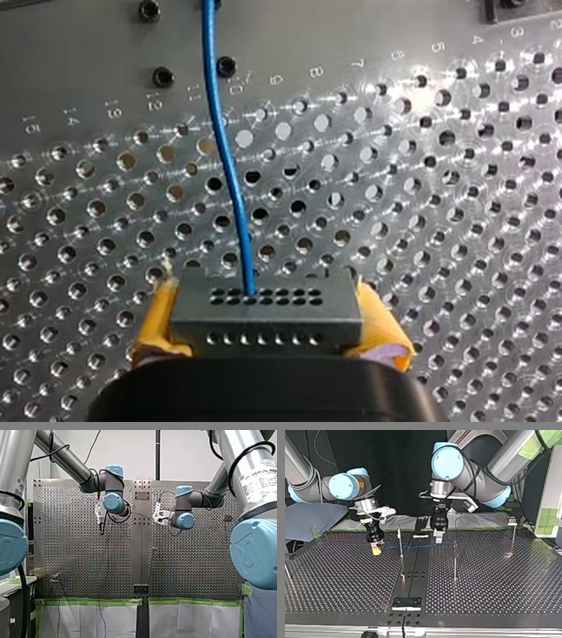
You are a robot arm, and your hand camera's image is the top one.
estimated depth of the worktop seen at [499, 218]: 28.4 centimetres
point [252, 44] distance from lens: 25.6 centimetres
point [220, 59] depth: 25.2 centimetres
